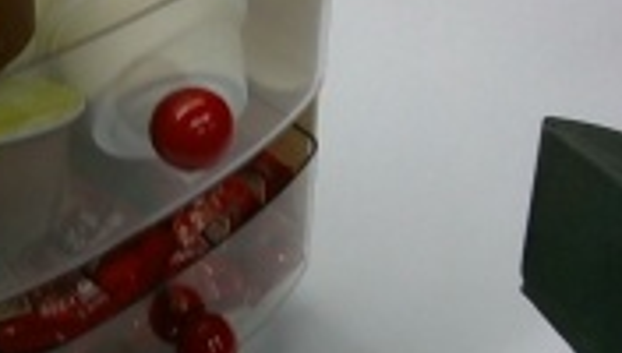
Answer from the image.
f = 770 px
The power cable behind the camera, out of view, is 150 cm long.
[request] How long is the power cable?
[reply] The power cable is 150 cm long.
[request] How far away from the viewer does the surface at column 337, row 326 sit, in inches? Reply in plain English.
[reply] Around 11.3 inches.
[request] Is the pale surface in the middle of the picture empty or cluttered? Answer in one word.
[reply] Empty
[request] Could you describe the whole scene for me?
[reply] A see-through, tiered container with curved edges fills the left side, with shiny red items and some pale objects in it. A dark, angular object pokes in from the right edge. Between them is a plain, pale surface, and the picture is slightly blurry.
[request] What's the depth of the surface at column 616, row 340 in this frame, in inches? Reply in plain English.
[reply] Roughly 3.5 inches from the viewpoint.
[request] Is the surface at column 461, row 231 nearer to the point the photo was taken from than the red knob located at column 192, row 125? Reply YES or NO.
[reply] NO.
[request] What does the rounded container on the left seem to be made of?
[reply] It seems to be made of clear or translucent plastic.
